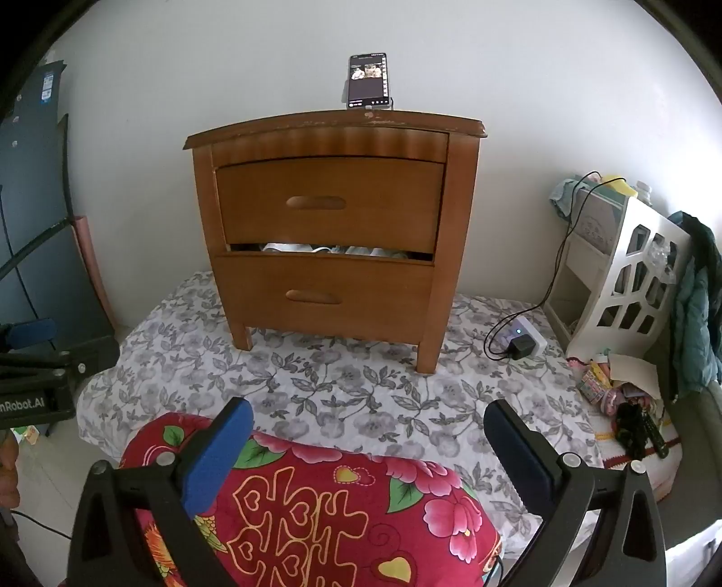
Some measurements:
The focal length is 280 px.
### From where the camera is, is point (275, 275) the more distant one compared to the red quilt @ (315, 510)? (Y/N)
Y

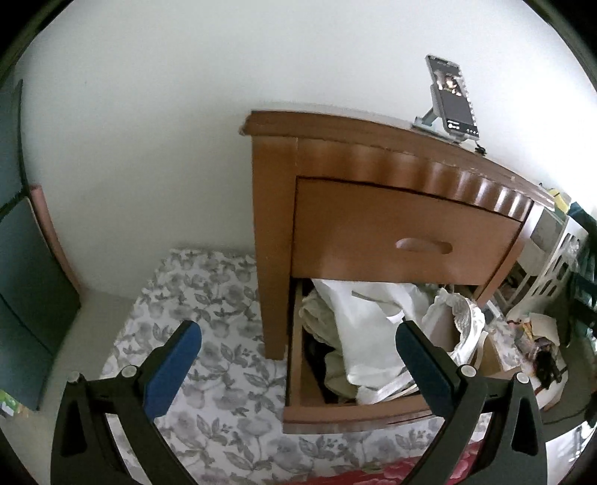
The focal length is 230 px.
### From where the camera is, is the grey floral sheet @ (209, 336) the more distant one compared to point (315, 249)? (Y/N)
Y

